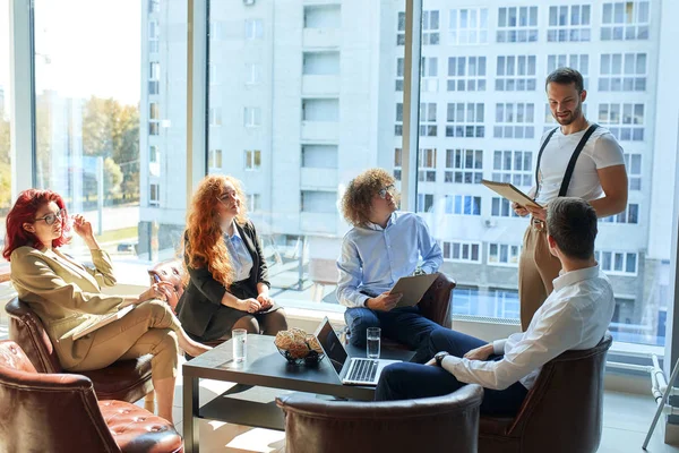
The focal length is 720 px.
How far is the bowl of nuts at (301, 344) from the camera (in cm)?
311.3
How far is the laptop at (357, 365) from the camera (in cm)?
311.3
